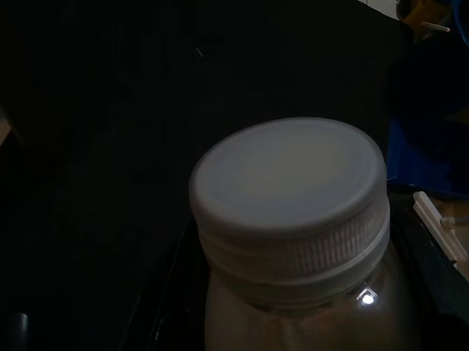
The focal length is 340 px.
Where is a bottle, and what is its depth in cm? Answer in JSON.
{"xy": [308, 288], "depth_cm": 6.0}
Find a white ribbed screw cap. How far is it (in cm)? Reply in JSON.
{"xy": [291, 204], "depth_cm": 5.9}
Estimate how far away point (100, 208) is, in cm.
48.7
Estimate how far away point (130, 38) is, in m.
0.594
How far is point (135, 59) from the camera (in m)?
0.583
